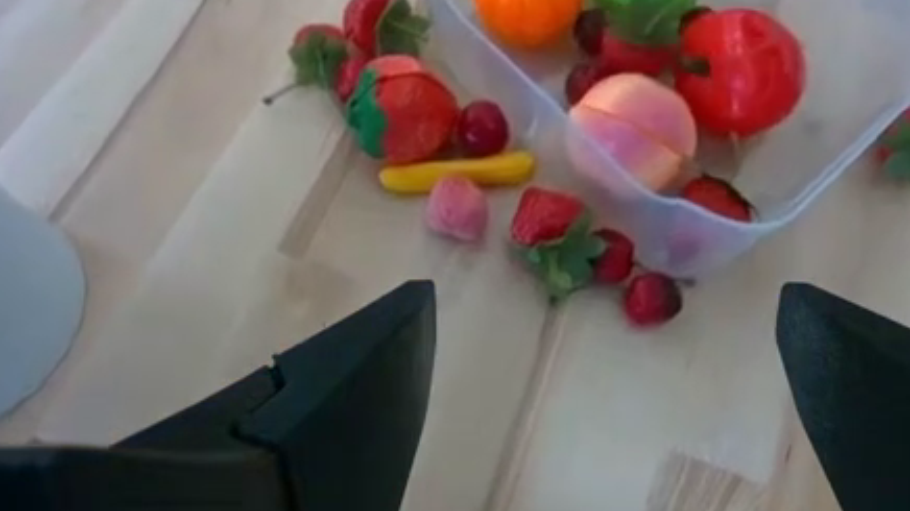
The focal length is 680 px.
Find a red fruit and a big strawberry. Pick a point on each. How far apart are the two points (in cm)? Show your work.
Red fruit: pixel (481, 130), depth ≈ 29.8 cm
Big strawberry: pixel (401, 105), depth ≈ 27.6 cm
Gap across the image ≈ 3.1 cm
Depth gap = 29.8 - 27.6 = 2.2 cm
Straight-line distance = √(gap across the image² + depth gap²) = √(3.1² + 2.2²) = 3.8 cm
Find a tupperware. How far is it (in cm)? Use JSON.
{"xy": [869, 28], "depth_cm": 36.8}
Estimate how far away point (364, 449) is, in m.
0.075
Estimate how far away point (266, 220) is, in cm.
29.0
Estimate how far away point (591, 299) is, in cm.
28.6
